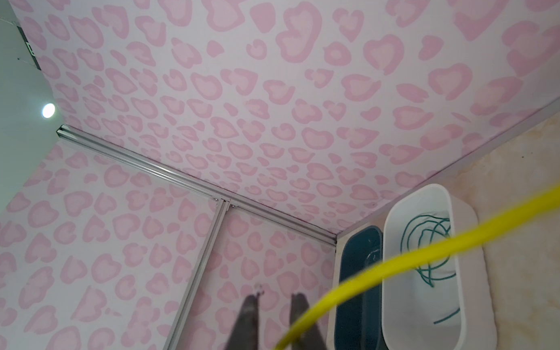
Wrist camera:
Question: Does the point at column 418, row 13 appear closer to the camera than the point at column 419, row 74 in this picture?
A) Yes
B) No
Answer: A

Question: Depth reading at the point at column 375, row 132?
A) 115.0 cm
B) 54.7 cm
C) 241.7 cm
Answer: B

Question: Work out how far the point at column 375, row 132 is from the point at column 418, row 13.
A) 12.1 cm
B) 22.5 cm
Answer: B

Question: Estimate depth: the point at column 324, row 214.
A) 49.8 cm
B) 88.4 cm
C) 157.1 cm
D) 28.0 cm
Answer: B

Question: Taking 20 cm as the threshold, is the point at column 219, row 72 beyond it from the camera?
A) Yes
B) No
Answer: A

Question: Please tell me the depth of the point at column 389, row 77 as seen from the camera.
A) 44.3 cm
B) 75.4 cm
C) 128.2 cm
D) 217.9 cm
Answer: A

